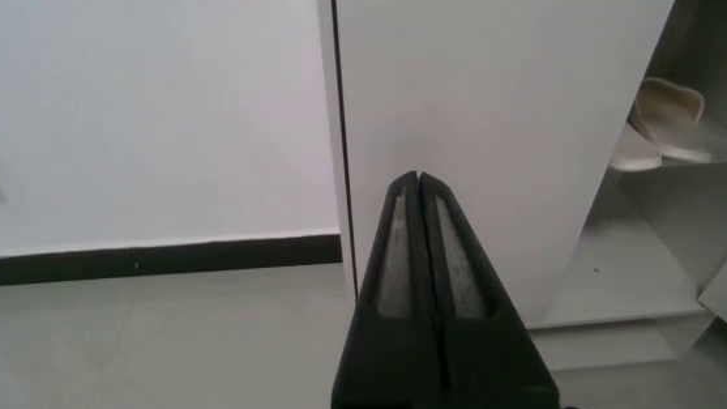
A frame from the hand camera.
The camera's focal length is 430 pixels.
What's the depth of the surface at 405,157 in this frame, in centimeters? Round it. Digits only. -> 33
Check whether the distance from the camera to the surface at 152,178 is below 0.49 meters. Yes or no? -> no
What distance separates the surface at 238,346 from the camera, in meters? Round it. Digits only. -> 0.68
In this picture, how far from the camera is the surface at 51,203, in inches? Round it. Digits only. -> 27
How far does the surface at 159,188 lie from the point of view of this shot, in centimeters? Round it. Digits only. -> 68
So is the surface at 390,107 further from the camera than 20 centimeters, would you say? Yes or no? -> yes
